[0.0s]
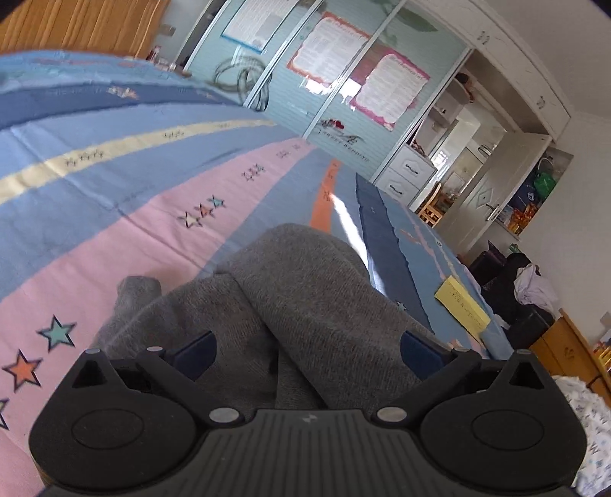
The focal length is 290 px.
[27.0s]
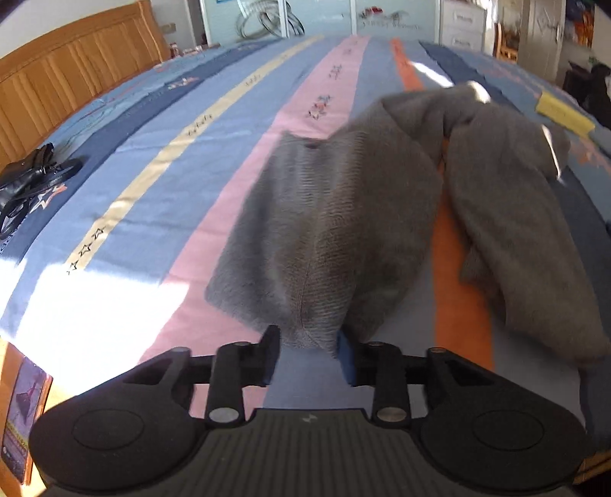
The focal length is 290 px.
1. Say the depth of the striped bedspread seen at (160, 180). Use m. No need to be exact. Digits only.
0.4
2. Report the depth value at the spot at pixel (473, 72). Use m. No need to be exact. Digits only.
0.7
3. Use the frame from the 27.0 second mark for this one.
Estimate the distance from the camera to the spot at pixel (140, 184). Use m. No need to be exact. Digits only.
0.4
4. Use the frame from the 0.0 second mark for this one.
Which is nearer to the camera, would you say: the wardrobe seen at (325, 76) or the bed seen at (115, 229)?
bed
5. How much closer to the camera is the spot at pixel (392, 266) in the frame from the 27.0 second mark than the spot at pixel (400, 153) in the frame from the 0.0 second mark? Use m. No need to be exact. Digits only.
2.1
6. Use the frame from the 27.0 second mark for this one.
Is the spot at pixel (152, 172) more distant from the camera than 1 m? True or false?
false
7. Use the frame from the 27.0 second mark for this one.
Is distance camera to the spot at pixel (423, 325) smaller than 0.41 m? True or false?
true
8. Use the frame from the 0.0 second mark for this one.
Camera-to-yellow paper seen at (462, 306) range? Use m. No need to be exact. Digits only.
0.8
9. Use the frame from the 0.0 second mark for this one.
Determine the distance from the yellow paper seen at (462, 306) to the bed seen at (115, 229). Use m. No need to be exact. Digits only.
0.9
